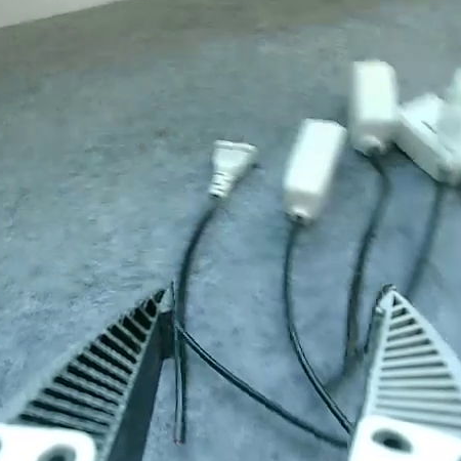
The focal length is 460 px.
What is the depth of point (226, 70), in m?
0.311
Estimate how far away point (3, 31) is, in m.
0.395
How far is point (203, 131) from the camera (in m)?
0.285
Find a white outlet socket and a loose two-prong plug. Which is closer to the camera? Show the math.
White outlet socket: pixel (315, 168), depth ≈ 22.6 cm
Loose two-prong plug: pixel (231, 166), depth ≈ 25.8 cm
Comparison: 22.6 < 25.8
Closer: white outlet socket
